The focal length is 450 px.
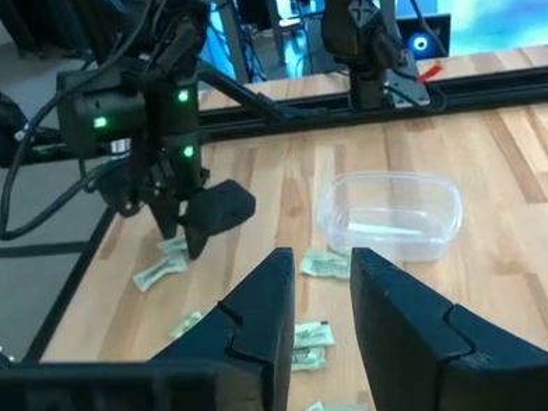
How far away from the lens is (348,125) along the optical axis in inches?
26.76

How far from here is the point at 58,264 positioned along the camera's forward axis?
1890mm

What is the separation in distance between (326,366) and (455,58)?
583 mm

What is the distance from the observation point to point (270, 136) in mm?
704

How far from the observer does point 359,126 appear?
2.213 ft

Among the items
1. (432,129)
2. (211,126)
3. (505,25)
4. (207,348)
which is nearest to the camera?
(207,348)

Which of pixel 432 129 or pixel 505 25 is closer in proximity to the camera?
pixel 432 129

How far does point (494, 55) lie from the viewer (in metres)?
0.734

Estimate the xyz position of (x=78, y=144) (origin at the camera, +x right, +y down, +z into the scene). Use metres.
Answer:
(-0.164, -0.051, 0.388)

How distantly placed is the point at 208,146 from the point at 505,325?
1.600ft

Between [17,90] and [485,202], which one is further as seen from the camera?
[17,90]

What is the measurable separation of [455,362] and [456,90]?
68.4 cm

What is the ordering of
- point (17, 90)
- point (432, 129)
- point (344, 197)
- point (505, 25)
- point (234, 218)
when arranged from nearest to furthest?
point (234, 218) < point (344, 197) < point (432, 129) < point (505, 25) < point (17, 90)

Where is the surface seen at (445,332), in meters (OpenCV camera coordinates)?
(0.026, 0.019, 0.068)

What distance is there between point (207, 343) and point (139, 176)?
1.290ft

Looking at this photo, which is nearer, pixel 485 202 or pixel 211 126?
pixel 485 202

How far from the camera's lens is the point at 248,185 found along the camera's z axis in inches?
24.46

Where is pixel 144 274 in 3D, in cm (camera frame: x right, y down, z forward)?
(-14.7, 7.9, 52.8)

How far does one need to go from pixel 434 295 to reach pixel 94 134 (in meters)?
0.363

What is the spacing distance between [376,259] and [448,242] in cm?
40.5

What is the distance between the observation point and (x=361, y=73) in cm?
63.4

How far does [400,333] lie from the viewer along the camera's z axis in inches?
3.05

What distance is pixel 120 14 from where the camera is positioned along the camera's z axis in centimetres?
60.7
